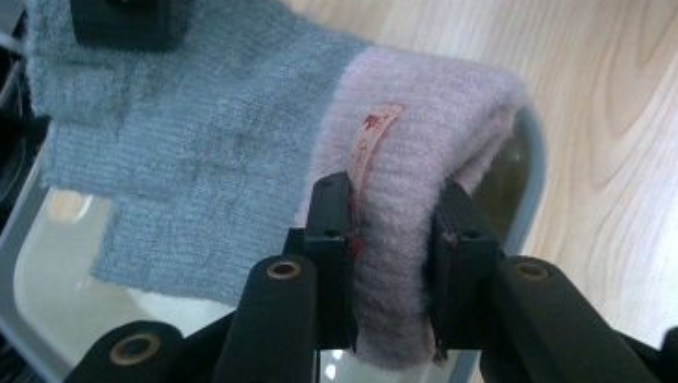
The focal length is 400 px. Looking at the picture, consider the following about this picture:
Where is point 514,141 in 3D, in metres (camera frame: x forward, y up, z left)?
(0.124, 0.016, -0.055)

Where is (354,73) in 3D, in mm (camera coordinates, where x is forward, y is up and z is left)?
(124, 36, -5)

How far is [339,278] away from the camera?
0.246 ft

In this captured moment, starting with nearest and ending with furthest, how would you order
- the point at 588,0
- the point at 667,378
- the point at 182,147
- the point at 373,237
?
the point at 667,378 → the point at 373,237 → the point at 182,147 → the point at 588,0

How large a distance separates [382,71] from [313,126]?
0.026 metres

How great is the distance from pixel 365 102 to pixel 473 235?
2.08 inches

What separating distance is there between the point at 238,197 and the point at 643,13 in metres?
0.224

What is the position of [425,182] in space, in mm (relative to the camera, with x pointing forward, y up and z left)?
(89, 2, -19)

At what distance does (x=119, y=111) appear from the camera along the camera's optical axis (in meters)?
0.130

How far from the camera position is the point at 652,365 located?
5.9 cm

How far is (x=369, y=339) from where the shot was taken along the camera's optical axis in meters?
0.092

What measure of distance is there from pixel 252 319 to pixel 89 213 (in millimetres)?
267

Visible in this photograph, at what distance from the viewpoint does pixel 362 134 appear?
102 mm

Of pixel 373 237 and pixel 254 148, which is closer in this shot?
pixel 373 237

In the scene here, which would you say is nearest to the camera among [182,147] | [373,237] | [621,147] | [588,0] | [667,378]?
[667,378]

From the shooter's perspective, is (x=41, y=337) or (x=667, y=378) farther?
(x=41, y=337)

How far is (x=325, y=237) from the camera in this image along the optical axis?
0.074m

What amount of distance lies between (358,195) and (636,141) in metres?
0.169

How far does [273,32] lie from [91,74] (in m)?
0.063

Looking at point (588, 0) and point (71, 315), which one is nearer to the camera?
point (588, 0)

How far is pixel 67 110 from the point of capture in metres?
0.135

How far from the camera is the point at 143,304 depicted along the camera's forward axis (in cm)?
29.4

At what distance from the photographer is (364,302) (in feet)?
0.298
